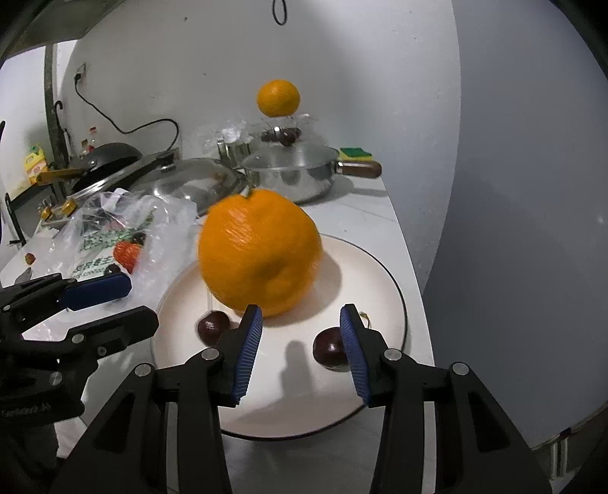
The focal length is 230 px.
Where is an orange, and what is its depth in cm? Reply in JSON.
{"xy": [260, 249], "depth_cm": 13.5}
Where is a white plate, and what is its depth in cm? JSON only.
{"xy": [294, 396], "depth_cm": 12.2}
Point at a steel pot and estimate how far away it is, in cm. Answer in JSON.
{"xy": [300, 172], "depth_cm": 31.5}
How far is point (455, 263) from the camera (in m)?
0.389
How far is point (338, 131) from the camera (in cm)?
56.5
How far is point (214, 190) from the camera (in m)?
0.400
